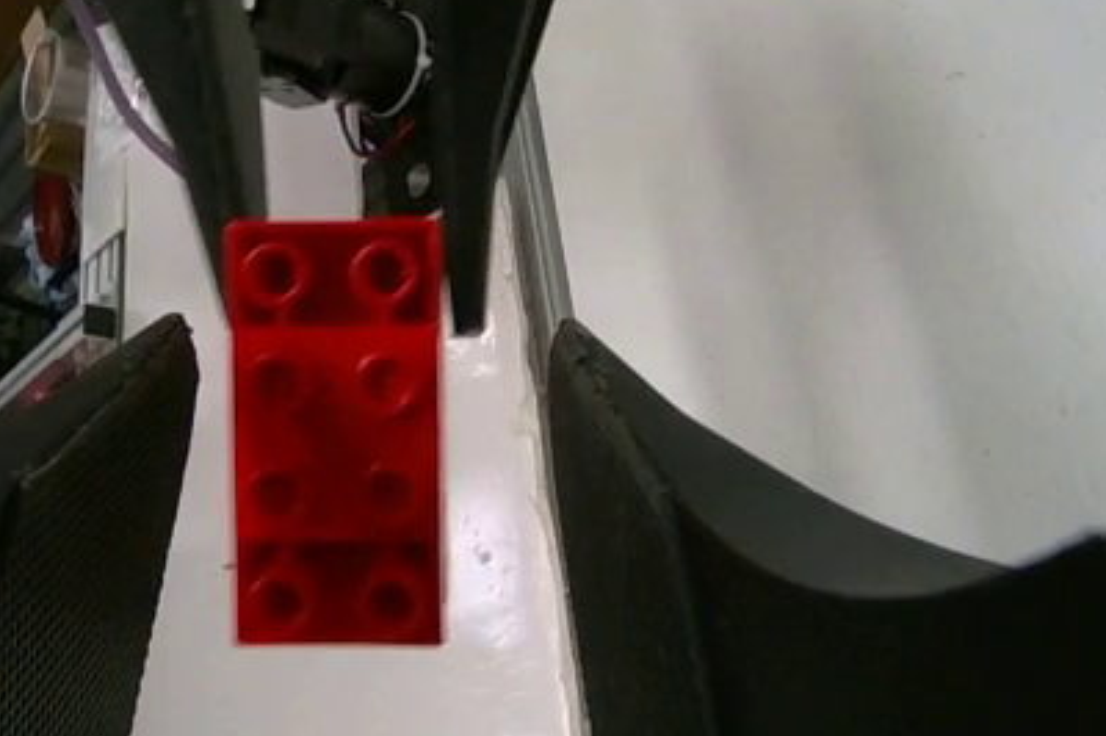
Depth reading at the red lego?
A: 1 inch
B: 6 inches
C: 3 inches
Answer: B
